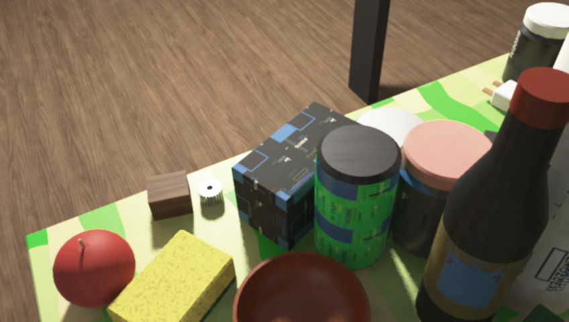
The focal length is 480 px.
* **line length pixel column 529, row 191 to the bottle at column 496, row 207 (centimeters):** 1.9
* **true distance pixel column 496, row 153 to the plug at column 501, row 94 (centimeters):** 34.2
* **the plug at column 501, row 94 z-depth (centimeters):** 57.5
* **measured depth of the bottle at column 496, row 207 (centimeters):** 28.0
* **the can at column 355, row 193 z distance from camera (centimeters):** 35.7
